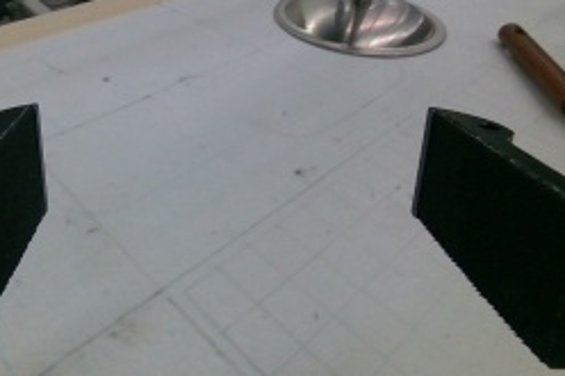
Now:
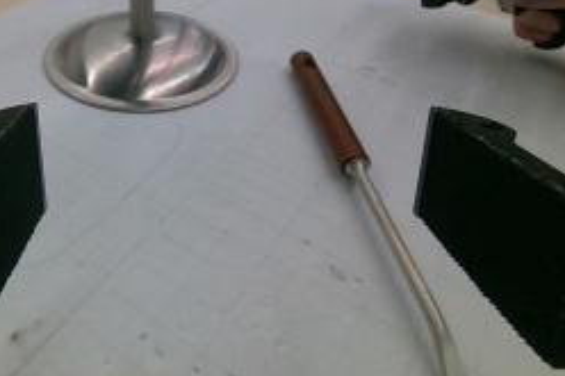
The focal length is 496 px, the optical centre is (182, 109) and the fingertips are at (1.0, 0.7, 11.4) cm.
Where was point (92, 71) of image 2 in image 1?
[310, 25]
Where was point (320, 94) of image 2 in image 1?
[534, 54]
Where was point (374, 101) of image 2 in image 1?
out of view
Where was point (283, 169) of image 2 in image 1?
[501, 106]
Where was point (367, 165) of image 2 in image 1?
out of view
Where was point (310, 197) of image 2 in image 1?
[531, 127]
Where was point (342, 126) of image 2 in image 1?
[561, 76]
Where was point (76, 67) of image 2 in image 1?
[298, 21]
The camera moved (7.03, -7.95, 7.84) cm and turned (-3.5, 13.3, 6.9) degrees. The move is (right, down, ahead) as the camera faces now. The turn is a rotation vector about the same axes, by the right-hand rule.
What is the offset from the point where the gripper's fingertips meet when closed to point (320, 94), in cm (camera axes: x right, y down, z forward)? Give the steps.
In image 1: (534, 54)
Lens distortion: small
Without the rotation = (534, 54) rotated by (3.5, -13.3, -6.9) degrees = (376, 0)
Shift in y = 0 − 94 = -94 px
Pixels from centre = 0 − 109 = -109 px
Depth = (focal length × move down − pixels from centre × move ahead) / shift = (496 × (-7.95) − (-109) × 7.84) / (-94) = (-3943.2 − (-854.56)) / (-94) = -3088.64 / (-94) = 32.9 cm
Right of the camera = (x − centre x) × depth / focal length = (320 − 182) × 32.9 / 496 = 9.2 cm
Down from the camera = (y − centre y) × depth / focal length = (94 − 109) × 32.9 / 496 = -1.0 cm
Offset = (right, down, depth) − fingertips = (9.2, -1.0, 32.9) − (1.0, 0.7, 11.4) = (8.2, -1.7, 21.5) cm
Would closing now pinch that exact spot? no
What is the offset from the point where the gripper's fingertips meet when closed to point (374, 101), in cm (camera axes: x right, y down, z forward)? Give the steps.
In image 1: out of view, so can't triangulate
Depth by eye ≈ 35.1 cm
Right of the camera = (x − centre x) × depth / focal length = (374 − 182) × 35.1 / 496 = 13.6 cm
Down from the camera = (y − centre y) × depth / focal length = (101 − 109) × 35.1 / 496 = -0.6 cm
Offset = (right, down, depth) − fingertips = (13.6, -0.6, 35.1) − (1.0, 0.7, 11.4) = (12.6, -1.3, 23.7) cm
Would closing now pinch that exact spot? no
